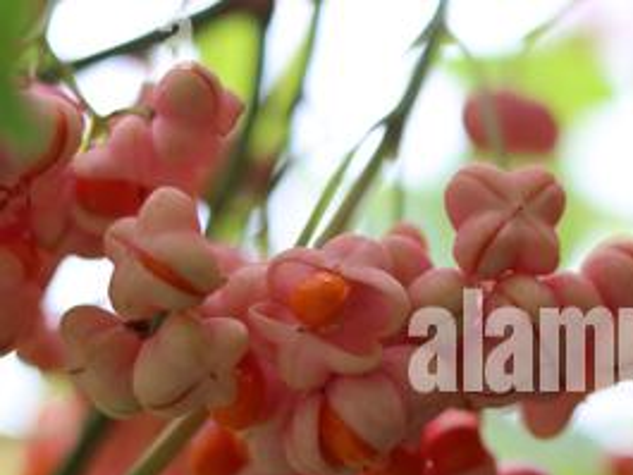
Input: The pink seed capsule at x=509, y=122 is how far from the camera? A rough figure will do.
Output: approximately 40 cm
